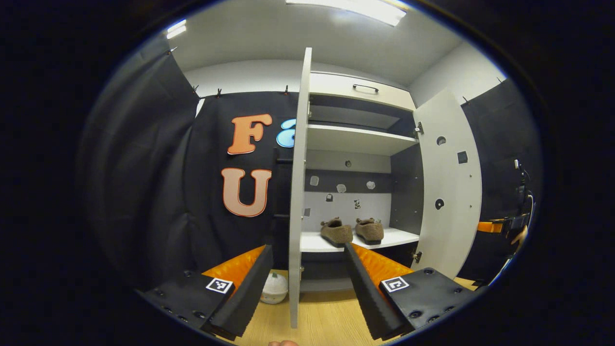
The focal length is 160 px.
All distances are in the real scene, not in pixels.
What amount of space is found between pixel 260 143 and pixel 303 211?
0.52m

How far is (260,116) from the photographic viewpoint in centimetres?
93.1

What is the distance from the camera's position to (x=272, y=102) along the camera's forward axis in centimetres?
98.9

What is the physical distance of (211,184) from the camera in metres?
0.80

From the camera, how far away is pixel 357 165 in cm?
75.4

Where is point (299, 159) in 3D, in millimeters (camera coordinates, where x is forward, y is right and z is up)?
(209, -11, 21)

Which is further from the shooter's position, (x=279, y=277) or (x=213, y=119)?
(x=213, y=119)

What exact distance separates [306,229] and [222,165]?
633mm

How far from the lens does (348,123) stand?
81.0cm

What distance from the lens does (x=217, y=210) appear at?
0.79 m

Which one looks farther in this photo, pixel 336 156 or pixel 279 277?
pixel 336 156

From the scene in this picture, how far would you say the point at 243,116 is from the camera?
92.0cm

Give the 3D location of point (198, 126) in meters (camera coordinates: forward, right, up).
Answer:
(0.808, -0.726, 0.354)

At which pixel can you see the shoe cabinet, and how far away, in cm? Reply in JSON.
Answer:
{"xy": [358, 139], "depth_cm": 59.0}

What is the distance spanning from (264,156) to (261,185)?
0.632 feet

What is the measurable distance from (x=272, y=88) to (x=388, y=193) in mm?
1229

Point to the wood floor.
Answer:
(326, 319)

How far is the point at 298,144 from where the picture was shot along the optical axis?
0.21 meters
